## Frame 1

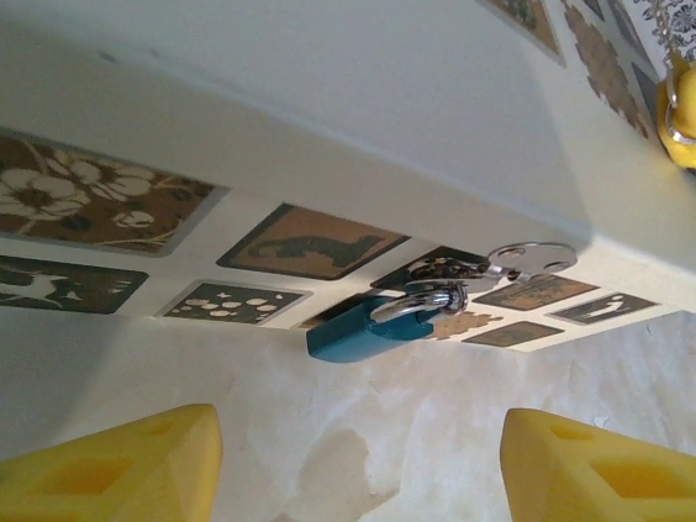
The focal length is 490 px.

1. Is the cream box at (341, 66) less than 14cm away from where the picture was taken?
yes
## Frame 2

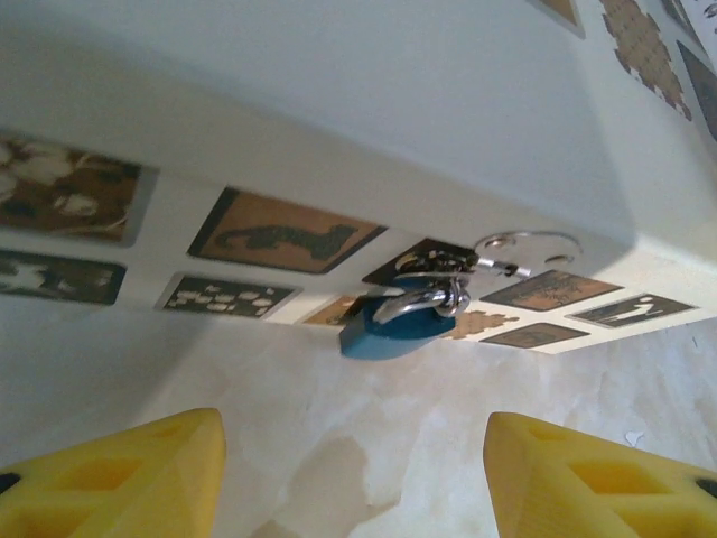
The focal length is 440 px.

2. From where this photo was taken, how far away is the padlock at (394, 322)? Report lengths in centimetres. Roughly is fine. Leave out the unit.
12
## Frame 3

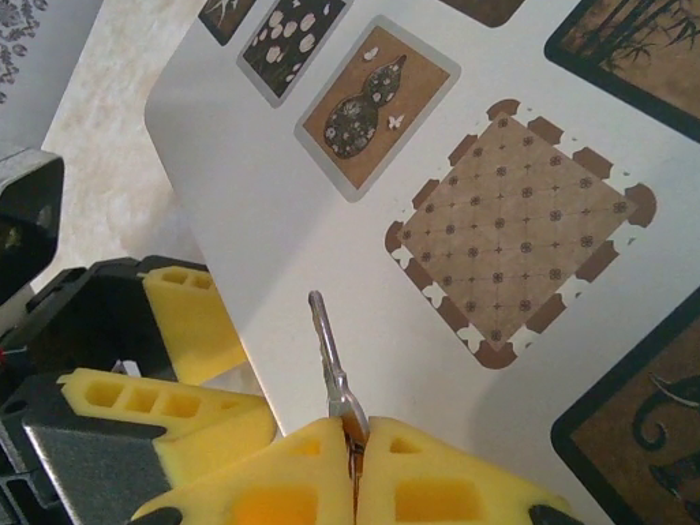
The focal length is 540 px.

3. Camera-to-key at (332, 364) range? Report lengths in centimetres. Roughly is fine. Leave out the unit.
10
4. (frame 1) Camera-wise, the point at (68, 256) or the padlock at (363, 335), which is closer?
point at (68, 256)
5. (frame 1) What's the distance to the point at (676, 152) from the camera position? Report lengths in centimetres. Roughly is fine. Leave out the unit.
15
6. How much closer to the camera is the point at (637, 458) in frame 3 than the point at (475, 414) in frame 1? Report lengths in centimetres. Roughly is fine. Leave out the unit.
10
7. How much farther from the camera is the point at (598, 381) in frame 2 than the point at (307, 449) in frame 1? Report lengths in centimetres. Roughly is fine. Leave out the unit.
7
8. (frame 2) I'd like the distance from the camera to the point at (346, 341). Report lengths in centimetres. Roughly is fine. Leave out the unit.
13
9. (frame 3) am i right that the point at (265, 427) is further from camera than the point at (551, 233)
yes
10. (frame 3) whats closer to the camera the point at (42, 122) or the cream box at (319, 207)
cream box at (319, 207)
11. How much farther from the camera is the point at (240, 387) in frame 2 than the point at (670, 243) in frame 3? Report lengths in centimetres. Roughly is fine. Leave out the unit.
4
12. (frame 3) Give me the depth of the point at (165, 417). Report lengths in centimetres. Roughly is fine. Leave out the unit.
16
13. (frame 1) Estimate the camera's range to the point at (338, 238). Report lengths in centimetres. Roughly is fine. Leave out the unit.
9
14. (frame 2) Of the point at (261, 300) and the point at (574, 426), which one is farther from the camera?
point at (574, 426)
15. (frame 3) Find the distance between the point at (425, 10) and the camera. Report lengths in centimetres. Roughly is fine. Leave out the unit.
12
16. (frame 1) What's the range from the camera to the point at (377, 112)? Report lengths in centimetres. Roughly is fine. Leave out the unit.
6
